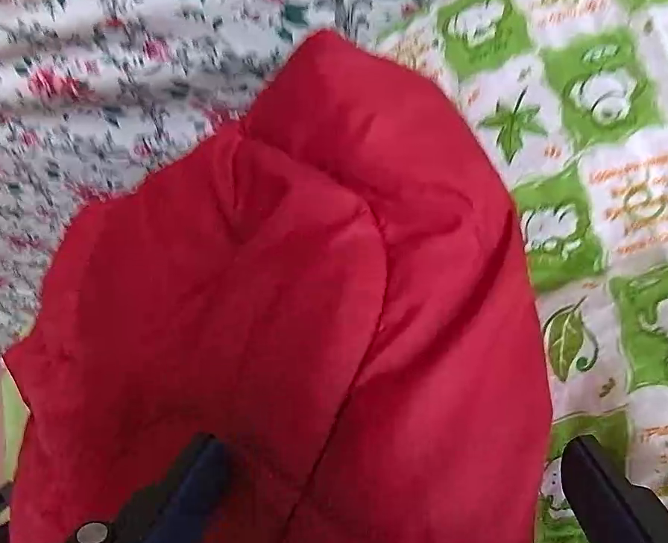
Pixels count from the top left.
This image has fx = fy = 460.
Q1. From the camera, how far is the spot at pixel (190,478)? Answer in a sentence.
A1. It's about 9.3 centimeters away.

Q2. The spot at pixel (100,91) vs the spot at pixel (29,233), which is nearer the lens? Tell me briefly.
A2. Looks like the spot at pixel (100,91).

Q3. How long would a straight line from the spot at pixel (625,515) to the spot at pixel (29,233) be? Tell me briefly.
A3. Roughly 54.8 centimeters in a straight line.

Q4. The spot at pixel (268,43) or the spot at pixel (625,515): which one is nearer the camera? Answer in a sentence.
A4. It's the spot at pixel (625,515).

